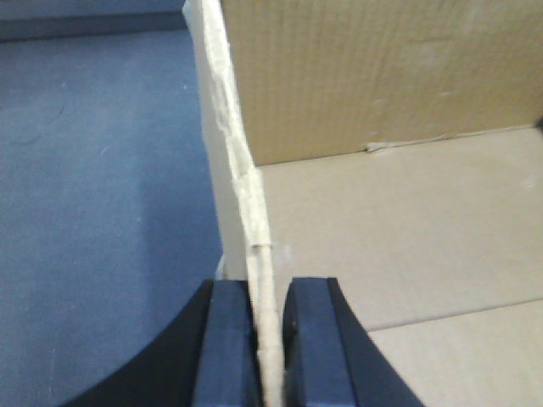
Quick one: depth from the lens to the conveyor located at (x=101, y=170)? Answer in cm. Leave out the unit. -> 63.9
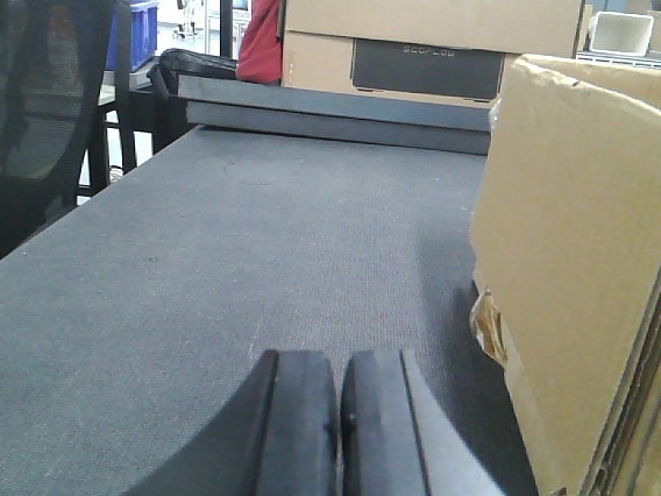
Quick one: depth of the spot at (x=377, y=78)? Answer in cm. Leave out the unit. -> 99.7
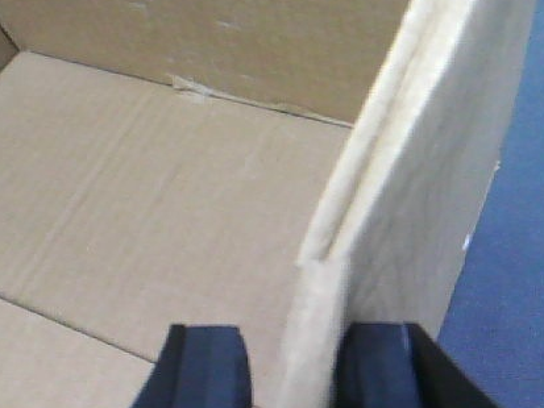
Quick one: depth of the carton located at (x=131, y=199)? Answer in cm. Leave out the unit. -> 35.0
